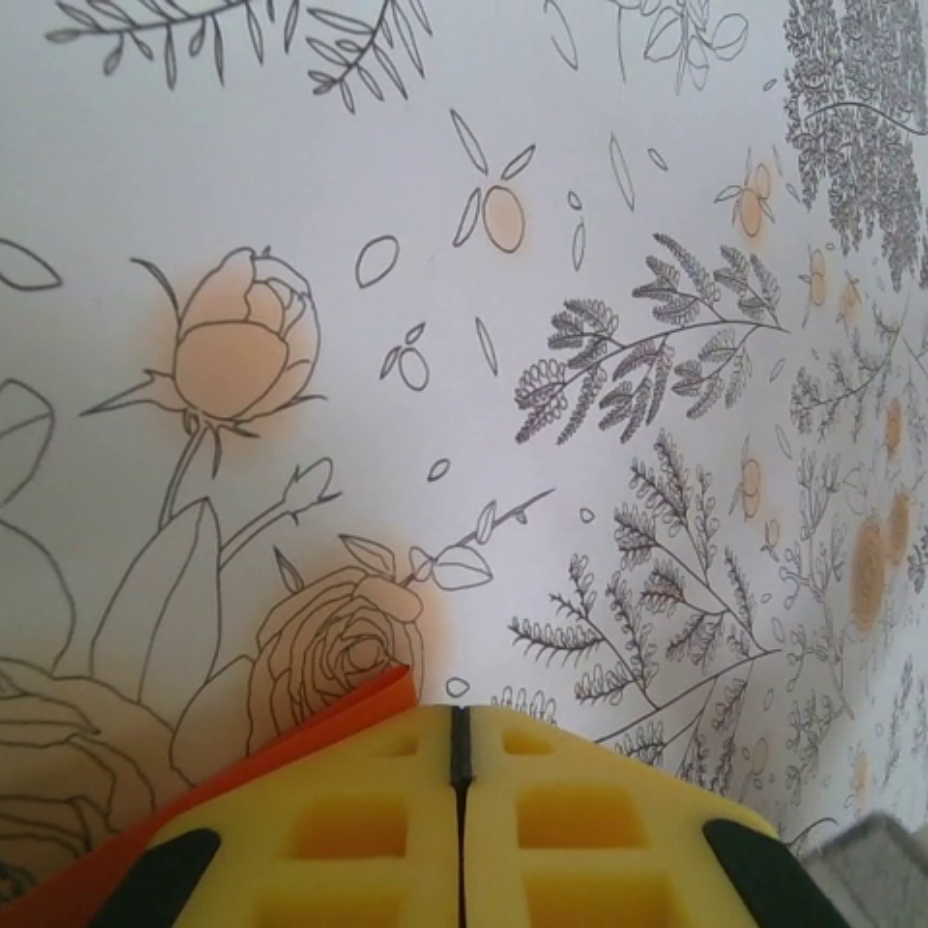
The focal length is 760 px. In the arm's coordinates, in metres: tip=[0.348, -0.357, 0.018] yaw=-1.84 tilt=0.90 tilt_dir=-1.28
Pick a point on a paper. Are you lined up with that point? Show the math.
Paper: at (314, 735)
Going straight down, the gripper lands at: (423, 728)
Gap right in the picture ≈ -0.019 m
Gap up in the picture ≈ 0.005 m
Picture right, in the arm's axes = (cos(yaw), sin(yaw)) = (cos(-1.84), sin(-1.84)) = (-0.266, -0.964)
Picture up, in the arm's axes = (-sin(yaw), cos(yaw)) = (0.964, -0.266)
Move = gap right × picture right + gap up × picture up = -0.019 × (-0.266, -0.964) + 0.005 × (0.964, -0.266) = (0.010, 0.017) m
Goal = tip + move = (0.348, -0.357) + (0.010, 0.017) = (0.358, -0.340) m
Length of the move = √(0.010² + 0.017²) = 0.01972 m
Lined up (within 0.02 m)? 0.01972 < 0.02, so yes
